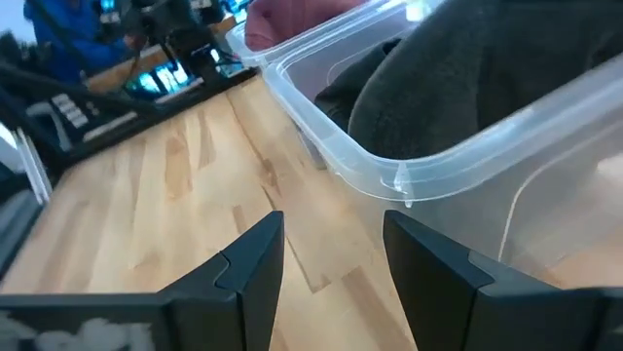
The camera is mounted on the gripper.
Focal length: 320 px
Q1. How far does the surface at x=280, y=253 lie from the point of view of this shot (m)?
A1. Roughly 0.097 m.

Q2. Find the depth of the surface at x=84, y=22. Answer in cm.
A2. Estimated at 164.7 cm.

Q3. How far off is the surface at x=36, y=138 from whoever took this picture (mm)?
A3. Looks like 623 mm.

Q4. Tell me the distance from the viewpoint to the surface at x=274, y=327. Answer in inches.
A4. 9.5 in or so.

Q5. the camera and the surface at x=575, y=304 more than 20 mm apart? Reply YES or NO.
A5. YES

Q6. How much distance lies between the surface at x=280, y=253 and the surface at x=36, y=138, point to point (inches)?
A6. I'd say 29.8 in.

